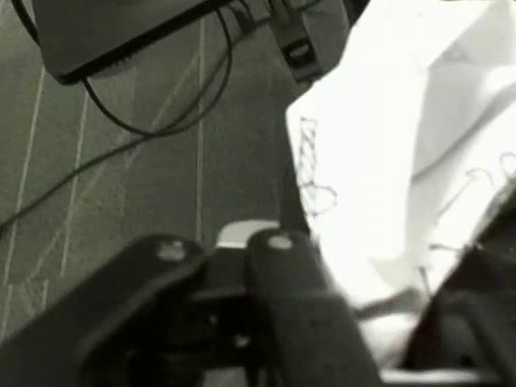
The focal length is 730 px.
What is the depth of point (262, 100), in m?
1.400
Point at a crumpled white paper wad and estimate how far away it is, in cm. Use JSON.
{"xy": [437, 127], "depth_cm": 13.2}
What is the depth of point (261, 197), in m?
0.149
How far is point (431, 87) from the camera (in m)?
0.131
